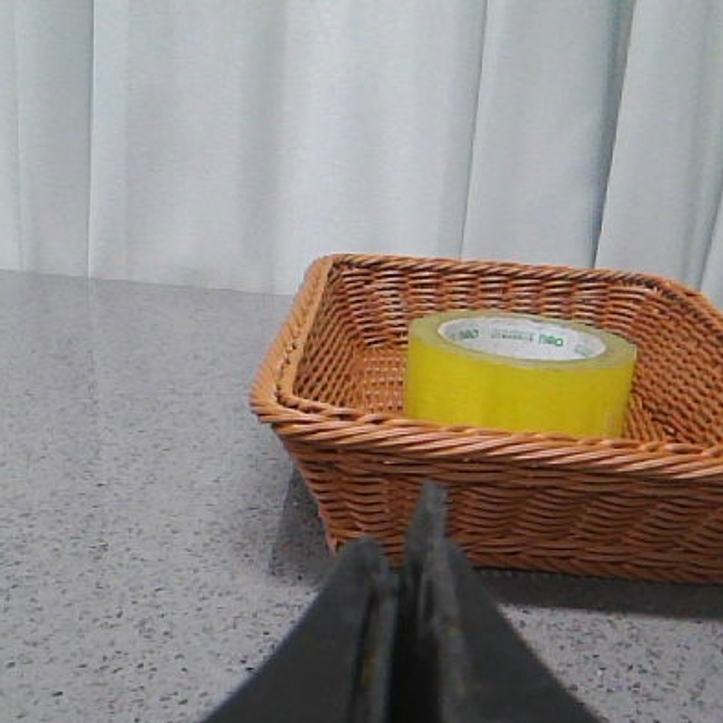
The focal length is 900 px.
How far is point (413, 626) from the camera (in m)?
0.106
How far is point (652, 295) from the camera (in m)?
0.599
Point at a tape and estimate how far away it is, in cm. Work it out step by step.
Position in the image: (519, 372)
Endpoints: (407, 362), (629, 384)
Apparent size = sqrt((629 - 407)^2 + (384 - 362)^2) = 223 px
Real size ≈ 10.3 cm
Depth = focal length * real size / apparent size = 900 * 10.3 / 223 = 41.6 cm
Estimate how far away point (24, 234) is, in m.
0.763
